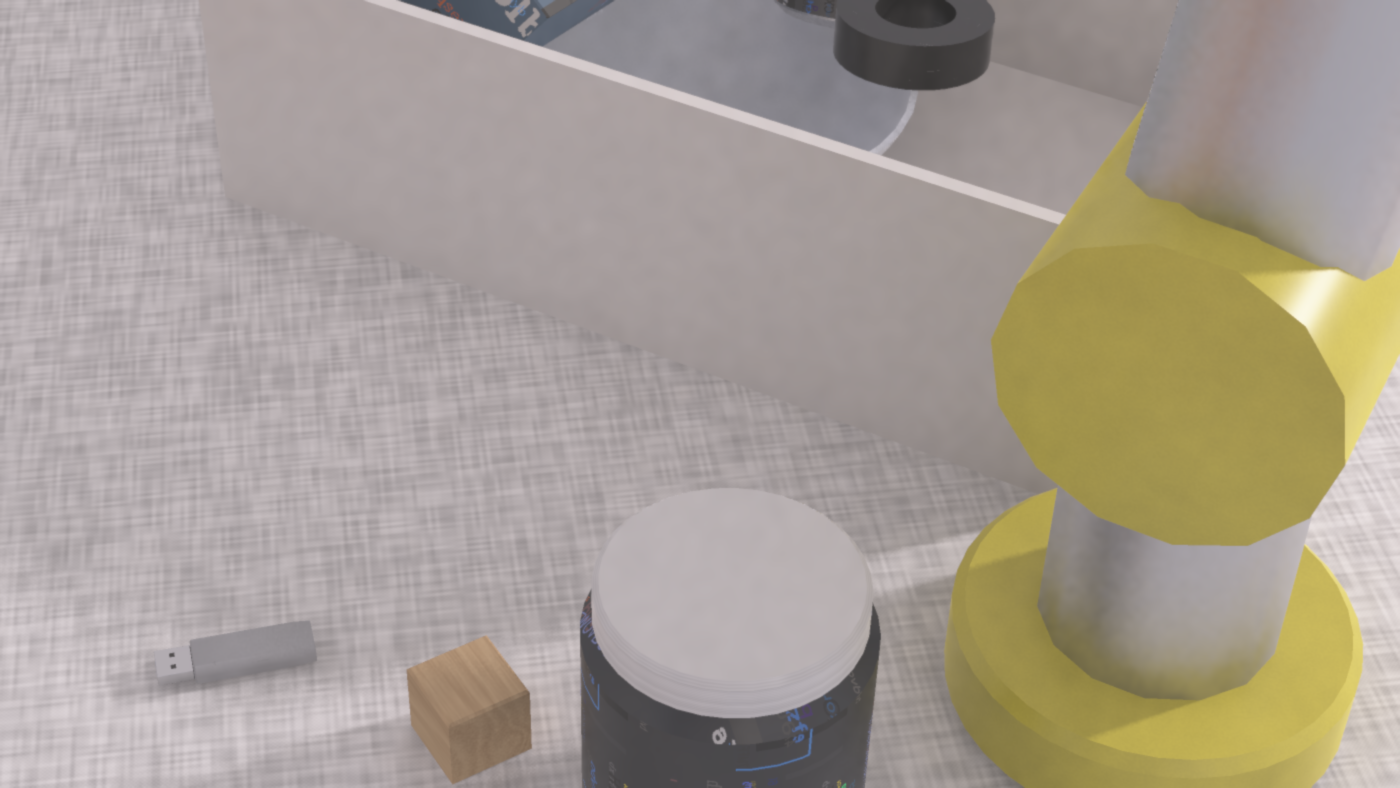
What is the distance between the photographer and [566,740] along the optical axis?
76.3 cm

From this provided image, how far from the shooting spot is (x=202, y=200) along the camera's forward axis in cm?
97.9

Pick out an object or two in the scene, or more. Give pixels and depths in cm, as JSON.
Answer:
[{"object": "USB stick", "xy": [237, 654], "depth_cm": 77.6}]

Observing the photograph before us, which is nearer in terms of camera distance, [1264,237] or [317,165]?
[1264,237]

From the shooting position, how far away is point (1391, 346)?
0.649 metres

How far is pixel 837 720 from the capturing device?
65.5 centimetres

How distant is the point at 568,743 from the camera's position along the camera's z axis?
2.500 feet

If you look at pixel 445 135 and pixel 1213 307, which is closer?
pixel 1213 307

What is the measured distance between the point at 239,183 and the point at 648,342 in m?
0.194

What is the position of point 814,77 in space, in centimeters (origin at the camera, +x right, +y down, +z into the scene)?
(5.0, -13.8, 102.5)

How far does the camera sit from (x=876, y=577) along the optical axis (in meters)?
0.822

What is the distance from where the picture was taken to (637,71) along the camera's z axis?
102.7 centimetres

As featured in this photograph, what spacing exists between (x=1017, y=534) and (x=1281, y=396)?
0.598 ft

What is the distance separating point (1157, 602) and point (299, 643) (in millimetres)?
282

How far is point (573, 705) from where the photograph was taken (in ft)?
2.540

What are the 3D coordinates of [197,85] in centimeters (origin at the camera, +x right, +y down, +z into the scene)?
(-22.4, -13.7, 104.3)

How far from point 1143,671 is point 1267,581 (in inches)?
1.93

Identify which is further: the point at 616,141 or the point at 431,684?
the point at 616,141
